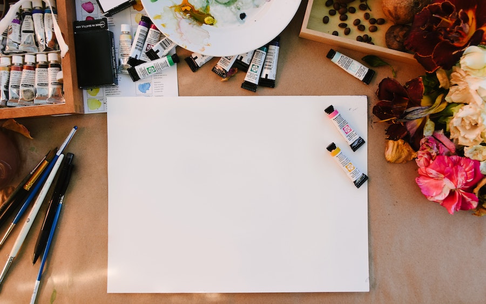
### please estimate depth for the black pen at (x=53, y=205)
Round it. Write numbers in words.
fifty-four centimetres

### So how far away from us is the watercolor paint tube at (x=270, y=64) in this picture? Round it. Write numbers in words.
fifty-four centimetres

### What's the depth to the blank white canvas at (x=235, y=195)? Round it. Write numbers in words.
fifty-five centimetres

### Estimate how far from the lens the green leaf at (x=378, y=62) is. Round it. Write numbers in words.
fifty-four centimetres

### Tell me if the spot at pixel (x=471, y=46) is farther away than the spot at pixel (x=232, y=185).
no

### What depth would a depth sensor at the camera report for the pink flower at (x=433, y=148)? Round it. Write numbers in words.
fifty centimetres

